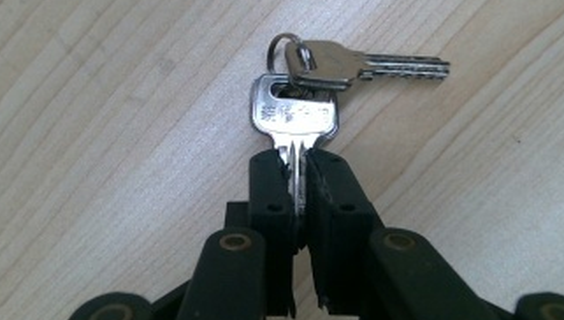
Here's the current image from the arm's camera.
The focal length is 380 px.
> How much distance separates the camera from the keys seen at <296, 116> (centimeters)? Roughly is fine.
Approximately 10 centimeters.
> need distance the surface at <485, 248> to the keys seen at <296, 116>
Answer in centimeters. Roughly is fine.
It's about 8 centimeters.
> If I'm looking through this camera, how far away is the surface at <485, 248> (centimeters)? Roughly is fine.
Estimated at 13 centimeters.
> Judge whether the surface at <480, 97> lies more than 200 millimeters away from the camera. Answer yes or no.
No.
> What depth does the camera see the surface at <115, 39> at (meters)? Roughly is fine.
Its depth is about 0.12 meters.
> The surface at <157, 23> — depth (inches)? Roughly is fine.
The surface at <157, 23> sits about 5 inches away.
